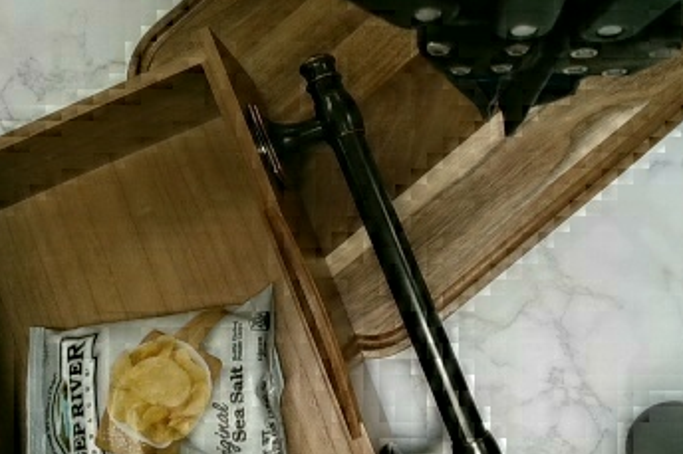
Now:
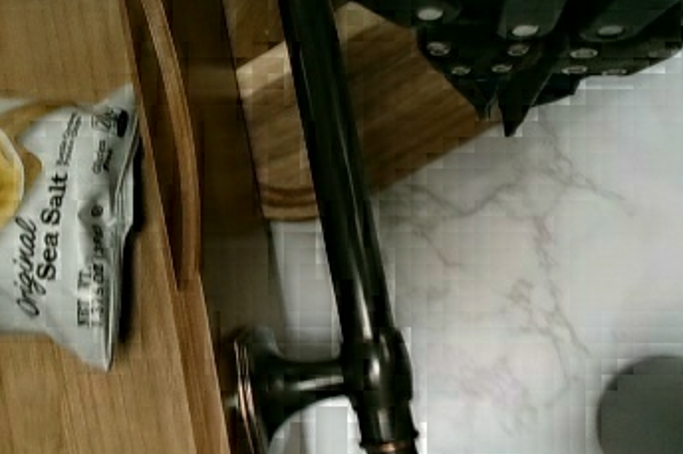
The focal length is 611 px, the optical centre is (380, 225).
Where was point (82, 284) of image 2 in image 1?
[265, 439]
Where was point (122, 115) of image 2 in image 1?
[266, 316]
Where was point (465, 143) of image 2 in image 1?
[494, 276]
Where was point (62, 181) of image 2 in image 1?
[239, 371]
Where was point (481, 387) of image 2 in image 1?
[541, 451]
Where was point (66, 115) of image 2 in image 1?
[230, 323]
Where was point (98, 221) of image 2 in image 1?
[265, 391]
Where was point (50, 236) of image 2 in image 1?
[238, 411]
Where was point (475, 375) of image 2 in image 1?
[535, 443]
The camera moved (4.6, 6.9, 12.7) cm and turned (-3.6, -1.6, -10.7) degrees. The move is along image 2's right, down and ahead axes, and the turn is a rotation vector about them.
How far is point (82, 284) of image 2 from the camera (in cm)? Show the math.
In image 1: (265, 439)
Lens distortion: small
Without the rotation = (265, 439) rotated by (3.6, 1.6, 10.7) degrees = (251, 373)
Shift in x = 251 − 82 = 169 px
Pixels from centre = 251 − 380 = -129 px
Depth = (focal length × move right − pixels from centre × move ahead) ÷ shift = (611 × 4.6 − (-129) × 12.7) ÷ 169 = (2810.6 − (-1638.3)) ÷ 169 = 4448.9 ÷ 169 = 26.3 cm
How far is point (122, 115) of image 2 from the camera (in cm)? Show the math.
In image 1: (266, 316)
Lens distortion: small
Without the rotation = (266, 316) rotated by (3.6, 1.6, 10.7) degrees = (273, 256)
Shift in x = 273 − 122 = 151 px
Pixels from centre = 273 − 380 = -107 px
Depth = (focal length × move right − pixels from centre × move ahead) ÷ shift = (611 × 4.6 − (-107) × 12.7) ÷ 151 = (2810.6 − (-1358.9)) ÷ 151 = 4169.5 ÷ 151 = 27.6 cm
